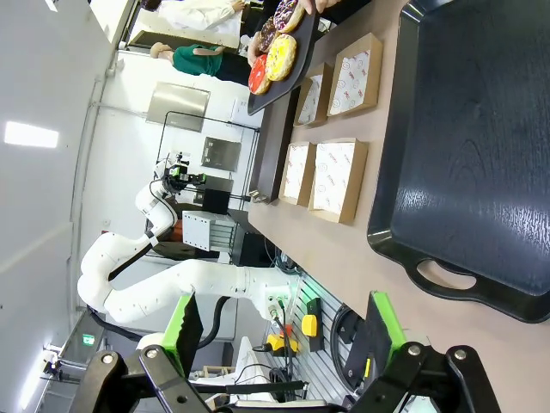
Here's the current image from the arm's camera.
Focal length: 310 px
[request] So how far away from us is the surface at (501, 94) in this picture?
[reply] Approx. 0.25 m
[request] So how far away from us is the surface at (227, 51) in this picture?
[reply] Approx. 2.67 m
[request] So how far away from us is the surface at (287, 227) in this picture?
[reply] Approx. 0.80 m
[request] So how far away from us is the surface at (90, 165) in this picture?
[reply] Approx. 3.80 m
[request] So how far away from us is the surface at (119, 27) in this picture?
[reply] Approx. 3.49 m
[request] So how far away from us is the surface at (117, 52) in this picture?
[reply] Approx. 3.68 m
